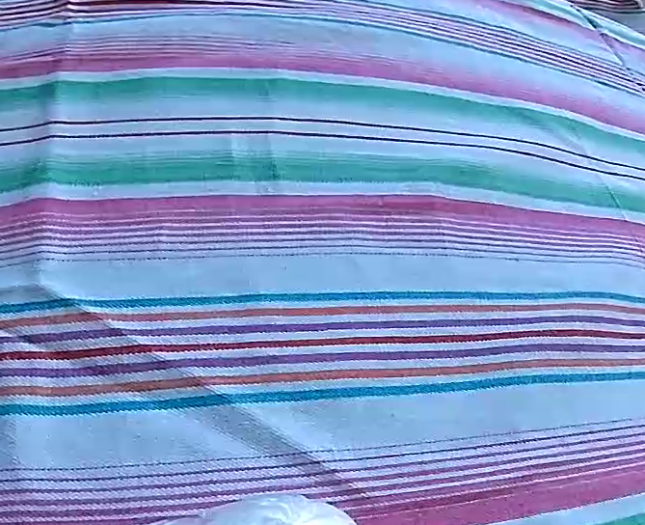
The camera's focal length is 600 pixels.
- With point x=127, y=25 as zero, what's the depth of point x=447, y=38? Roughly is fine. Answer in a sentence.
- Depth-wise, point x=447, y=38 exceeds point x=127, y=25 by 5 cm.
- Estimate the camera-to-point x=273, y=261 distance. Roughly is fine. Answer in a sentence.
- The range from the camera to point x=273, y=261 is 18 cm.
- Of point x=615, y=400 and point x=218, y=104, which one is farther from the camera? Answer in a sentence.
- Measured from the camera, the farther of point x=218, y=104 and point x=615, y=400 is point x=218, y=104.
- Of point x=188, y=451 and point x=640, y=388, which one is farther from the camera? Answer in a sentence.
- In terms of distance to the camera, between point x=640, y=388 and point x=188, y=451 the larger belongs to point x=640, y=388.
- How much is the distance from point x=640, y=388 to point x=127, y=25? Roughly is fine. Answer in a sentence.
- Going straight from point x=640, y=388 to point x=127, y=25 covers 25 cm.
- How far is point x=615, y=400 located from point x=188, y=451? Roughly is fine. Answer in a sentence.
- From point x=615, y=400 to point x=188, y=451 it is 14 cm.
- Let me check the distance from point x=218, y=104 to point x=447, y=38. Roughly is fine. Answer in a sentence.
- Taking depth into account, point x=218, y=104 and point x=447, y=38 are 14 cm apart.
